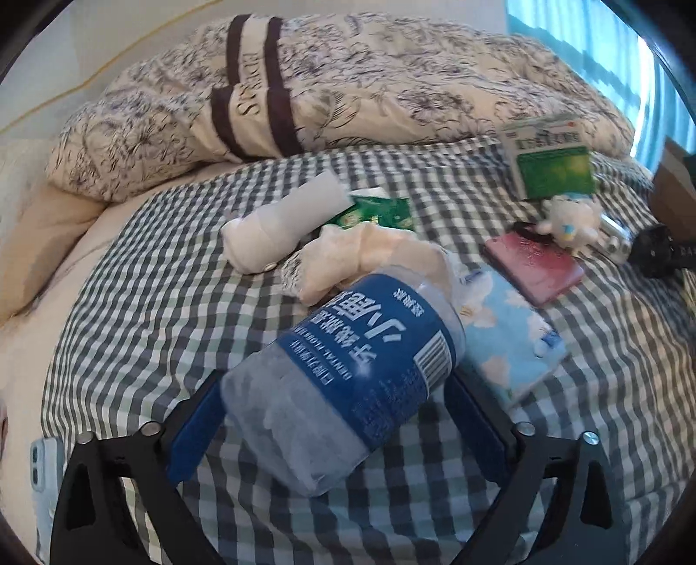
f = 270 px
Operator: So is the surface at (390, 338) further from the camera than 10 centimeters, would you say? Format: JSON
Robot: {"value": false}
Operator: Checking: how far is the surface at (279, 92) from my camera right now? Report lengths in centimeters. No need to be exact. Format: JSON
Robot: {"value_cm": 30}
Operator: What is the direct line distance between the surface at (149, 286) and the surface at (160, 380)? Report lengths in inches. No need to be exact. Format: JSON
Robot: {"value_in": 4}
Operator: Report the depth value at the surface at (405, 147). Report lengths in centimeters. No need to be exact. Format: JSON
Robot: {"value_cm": 31}
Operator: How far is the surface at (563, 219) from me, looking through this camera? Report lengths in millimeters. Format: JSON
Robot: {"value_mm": 143}
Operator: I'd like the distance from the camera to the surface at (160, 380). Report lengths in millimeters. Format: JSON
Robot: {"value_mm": 139}
